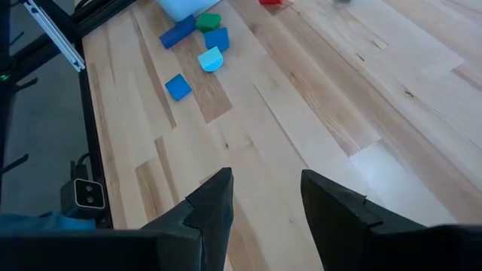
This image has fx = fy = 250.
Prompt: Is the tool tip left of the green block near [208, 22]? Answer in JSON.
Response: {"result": false}

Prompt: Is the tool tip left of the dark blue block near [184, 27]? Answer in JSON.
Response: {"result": false}

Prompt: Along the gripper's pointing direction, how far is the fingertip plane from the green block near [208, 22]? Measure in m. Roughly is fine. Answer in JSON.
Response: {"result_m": 0.37}

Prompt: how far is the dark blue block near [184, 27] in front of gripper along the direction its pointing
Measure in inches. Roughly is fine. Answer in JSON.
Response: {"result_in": 15}

